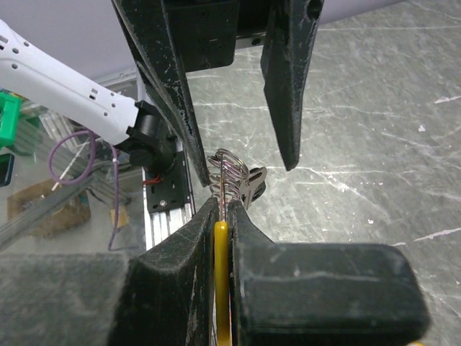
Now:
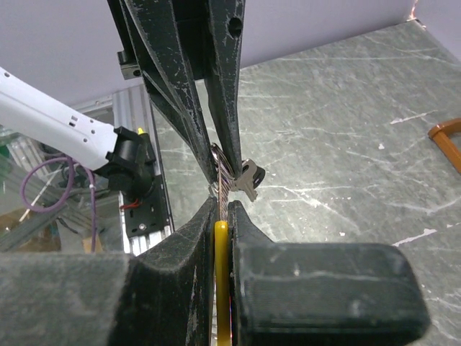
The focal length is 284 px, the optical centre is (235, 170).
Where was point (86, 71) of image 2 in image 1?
[110, 42]
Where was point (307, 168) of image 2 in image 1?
[337, 149]
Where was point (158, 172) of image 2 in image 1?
[180, 148]
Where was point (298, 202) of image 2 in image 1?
[325, 185]
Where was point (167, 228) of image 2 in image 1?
[187, 205]
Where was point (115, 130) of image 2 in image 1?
[136, 104]
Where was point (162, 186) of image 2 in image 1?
[184, 163]
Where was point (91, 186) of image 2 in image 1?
[115, 160]
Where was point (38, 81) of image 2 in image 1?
[64, 52]
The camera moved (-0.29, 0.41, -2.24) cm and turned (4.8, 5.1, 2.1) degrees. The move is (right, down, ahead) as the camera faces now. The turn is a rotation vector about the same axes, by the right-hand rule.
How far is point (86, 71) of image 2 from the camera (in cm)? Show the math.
Match in image 1: (110, 42)
Lens distortion: small
Without the rotation = (110, 42) rotated by (-4.8, -5.1, -2.1) degrees = (79, 70)
Shift in x = 79 - 86 = -7 px, too small to triangulate
Depth by eye: about 65.0 cm
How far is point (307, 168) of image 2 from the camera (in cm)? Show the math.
Match in image 1: (337, 149)
Lens distortion: small
Without the rotation = (337, 149) rotated by (-4.8, -5.1, -2.1) degrees = (309, 170)
Shift in x = 309 - 307 = 2 px, too small to triangulate
Depth by eye: about 55.7 cm
